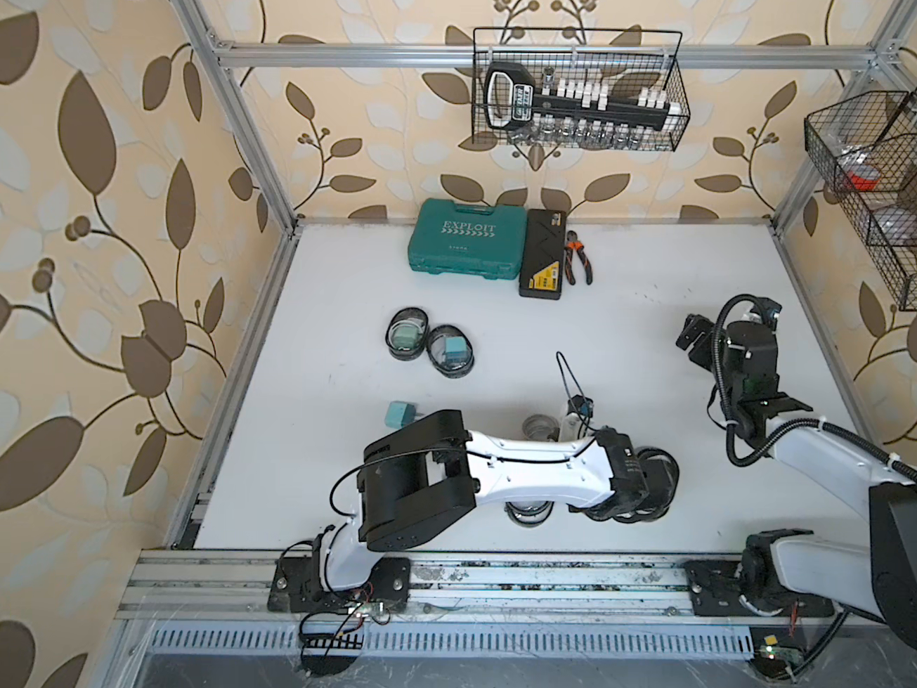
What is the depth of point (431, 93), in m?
1.009
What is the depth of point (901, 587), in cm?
43.6
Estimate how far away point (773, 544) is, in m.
0.648
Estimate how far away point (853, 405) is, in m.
0.989
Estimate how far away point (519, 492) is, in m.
0.493
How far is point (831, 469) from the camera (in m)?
0.532
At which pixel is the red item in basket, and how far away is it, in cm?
(864, 178), 82.2 cm
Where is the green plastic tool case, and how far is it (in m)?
(447, 237), 1.142 m
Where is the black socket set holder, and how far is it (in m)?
(513, 96), 0.856 m
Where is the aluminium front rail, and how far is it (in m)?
(438, 581), 0.766 m
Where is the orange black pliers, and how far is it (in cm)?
(574, 248), 116.9 cm
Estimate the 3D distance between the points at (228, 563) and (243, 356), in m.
0.401
